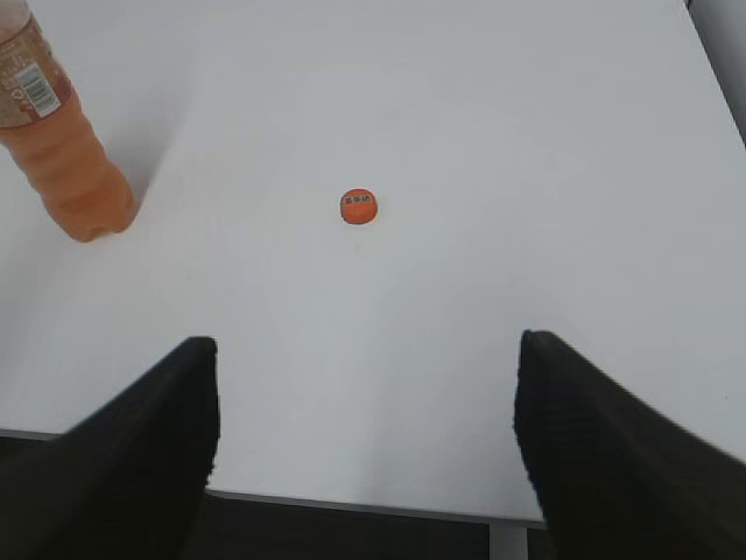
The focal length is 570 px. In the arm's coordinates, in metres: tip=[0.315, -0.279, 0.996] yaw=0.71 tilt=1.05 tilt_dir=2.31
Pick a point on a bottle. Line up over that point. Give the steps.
Bottle: pixel (48, 134)
Spot straight below the gripper: (383, 558)
Offset right in the image ≈ -0.216 m
Offset up in the image ≈ 0.245 m
Image right, in the arm's axes = (cos(yaw), sin(yaw)) = (cos(0.71), sin(0.71)) = (0.758, 0.652)
Image up, in the arm's axes = (-sin(yaw), cos(yaw)) = (-0.652, 0.758)
Move = offset right × image right + offset up × image up = -0.216 × (0.758, 0.652) + 0.245 × (-0.652, 0.758) = (-0.323, 0.045) m
Goal = tip + move = (0.315, -0.279) + (-0.323, 0.045) = (-0.008, -0.234) m
Distance to move = √((-0.323)² + 0.045²) = 0.326 m
Lined up to begin with (within 0.02 m)? 0.326 ≥ 0.02, so no
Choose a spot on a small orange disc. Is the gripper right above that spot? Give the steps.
Small orange disc: pixel (358, 204)
Spot straight below the gripper: (383, 558)
Offset right in the image ≈ -0.013 m
Offset up in the image ≈ 0.247 m
Image right, in the arm's axes = (cos(yaw), sin(yaw)) = (cos(0.71), sin(0.71)) = (0.758, 0.652)
Image up, in the arm's axes = (-sin(yaw), cos(yaw)) = (-0.652, 0.758)
Move = offset right × image right + offset up × image up = -0.013 × (0.758, 0.652) + 0.247 × (-0.652, 0.758) = (-0.171, 0.179) m
Goal = tip + move = (0.315, -0.279) + (-0.171, 0.179) = (0.144, -0.100) m
Distance to move = √((-0.171)² + 0.179²) = 0.248 m
Lined up (within 0.02 m)? 0.248 ≥ 0.02, so no
